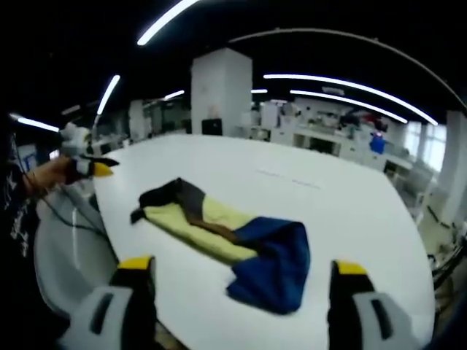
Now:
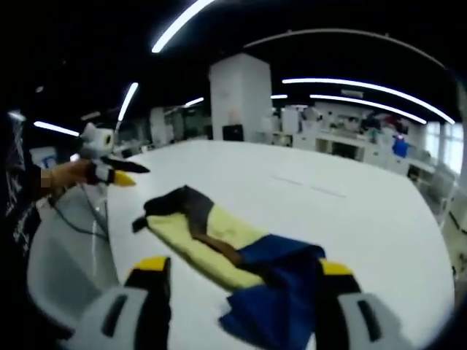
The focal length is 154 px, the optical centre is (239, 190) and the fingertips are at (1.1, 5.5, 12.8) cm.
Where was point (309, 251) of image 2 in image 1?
[293, 227]
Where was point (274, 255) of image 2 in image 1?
[266, 232]
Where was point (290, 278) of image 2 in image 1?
[280, 249]
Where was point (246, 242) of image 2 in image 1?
[239, 224]
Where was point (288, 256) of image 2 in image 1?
[277, 232]
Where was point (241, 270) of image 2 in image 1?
[238, 247]
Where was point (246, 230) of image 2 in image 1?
[238, 214]
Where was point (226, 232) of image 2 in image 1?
[220, 217]
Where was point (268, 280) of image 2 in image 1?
[262, 252]
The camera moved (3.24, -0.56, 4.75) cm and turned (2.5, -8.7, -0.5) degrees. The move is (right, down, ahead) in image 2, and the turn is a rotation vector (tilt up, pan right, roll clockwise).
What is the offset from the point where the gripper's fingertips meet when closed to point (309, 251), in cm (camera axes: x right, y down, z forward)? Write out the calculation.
Same point in image 1: (293, 227)
Lens distortion: too large to triangulate
Estimated depth ≈ 15.8 cm
Right of the camera ≈ 8.2 cm
Down from the camera ≈ 7.3 cm
From the fingertips = (right, down, depth) − fingertips = (8.2, 7.3, 15.8) − (1.1, 5.5, 12.8) = (7.1, 1.8, 3.0) cm
Would the fingertips close on that exact spot? no
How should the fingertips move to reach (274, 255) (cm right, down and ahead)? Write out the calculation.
Same point in image 1: (266, 232)
Lens distortion: too large to triangulate
Estimated depth ≈ 18.9 cm
Right of the camera ≈ 4.7 cm
Down from the camera ≈ 8.7 cm
From the fingertips = (right, down, depth) − fingertips = (4.7, 8.7, 18.9) − (1.1, 5.5, 12.8) = (3.6, 3.2, 6.1) cm
Would the fingertips close on that exact spot? no
